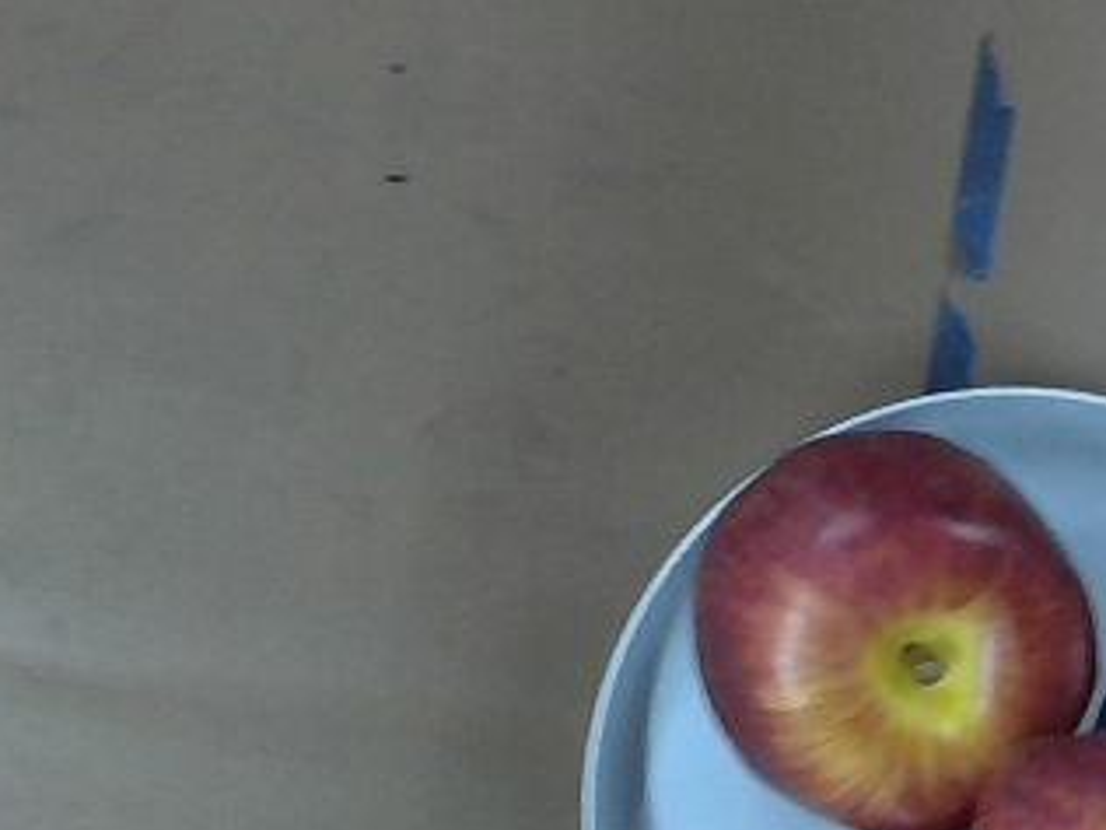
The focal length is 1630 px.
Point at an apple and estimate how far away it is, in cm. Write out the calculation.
Position in the image: (890, 611)
Endpoints: (743, 756), (1023, 502)
Apparent span = sqrt((1023 - 743)^2 + (756 - 502)^2) = 378 px
True span: about 7.0 cm
Depth = focal length * true span / apparent span = 1630 * 7.0 / 378 = 30.2 cm
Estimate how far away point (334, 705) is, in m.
0.365
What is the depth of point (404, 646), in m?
0.364
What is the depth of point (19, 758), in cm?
36.5
